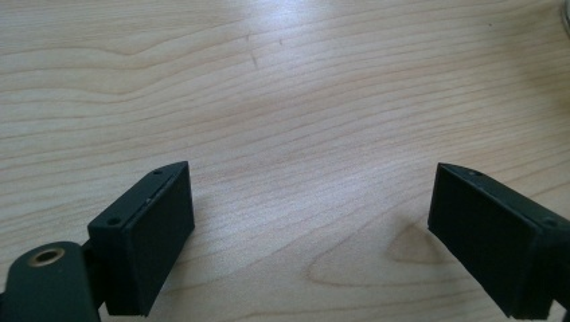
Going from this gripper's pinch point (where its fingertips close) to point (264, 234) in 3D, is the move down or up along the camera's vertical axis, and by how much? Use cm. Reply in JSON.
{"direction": "down", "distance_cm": 1.8}

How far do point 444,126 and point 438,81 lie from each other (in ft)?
0.09

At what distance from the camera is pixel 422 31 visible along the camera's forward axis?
0.517ft

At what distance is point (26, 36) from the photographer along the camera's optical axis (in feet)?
0.48

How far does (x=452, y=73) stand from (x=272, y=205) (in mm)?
112

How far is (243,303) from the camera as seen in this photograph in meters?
0.09

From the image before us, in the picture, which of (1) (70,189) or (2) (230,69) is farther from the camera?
(2) (230,69)

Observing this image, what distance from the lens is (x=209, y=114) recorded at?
12.6 centimetres

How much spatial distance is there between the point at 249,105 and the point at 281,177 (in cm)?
3.8

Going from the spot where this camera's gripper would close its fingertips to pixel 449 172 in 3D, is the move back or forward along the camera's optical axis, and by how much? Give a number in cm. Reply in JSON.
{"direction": "back", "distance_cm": 3.1}

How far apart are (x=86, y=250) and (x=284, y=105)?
0.09 metres

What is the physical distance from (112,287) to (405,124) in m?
0.12

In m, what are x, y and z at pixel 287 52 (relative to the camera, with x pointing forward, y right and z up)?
(0.146, 0.001, 0.054)

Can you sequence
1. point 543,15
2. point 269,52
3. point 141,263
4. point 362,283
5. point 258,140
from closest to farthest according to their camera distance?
point 141,263, point 362,283, point 258,140, point 269,52, point 543,15

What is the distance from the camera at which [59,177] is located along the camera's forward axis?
0.361ft

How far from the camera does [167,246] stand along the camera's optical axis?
7.5 cm

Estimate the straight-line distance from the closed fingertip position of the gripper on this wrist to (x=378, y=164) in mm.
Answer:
29

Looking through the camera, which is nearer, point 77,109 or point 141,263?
point 141,263

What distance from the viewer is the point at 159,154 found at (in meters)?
0.12

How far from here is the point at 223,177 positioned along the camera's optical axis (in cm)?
11.2

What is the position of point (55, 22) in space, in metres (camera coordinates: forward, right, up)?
(0.151, -0.120, 0.073)

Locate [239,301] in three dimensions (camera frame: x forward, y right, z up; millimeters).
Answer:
(92, -14, -45)

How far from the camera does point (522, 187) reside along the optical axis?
114mm

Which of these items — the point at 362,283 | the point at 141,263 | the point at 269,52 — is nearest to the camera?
the point at 141,263

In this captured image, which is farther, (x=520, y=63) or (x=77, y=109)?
(x=520, y=63)

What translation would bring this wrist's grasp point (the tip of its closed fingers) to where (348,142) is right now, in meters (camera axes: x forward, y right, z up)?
(0.008, 0.017, 0.015)

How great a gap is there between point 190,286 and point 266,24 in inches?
5.16
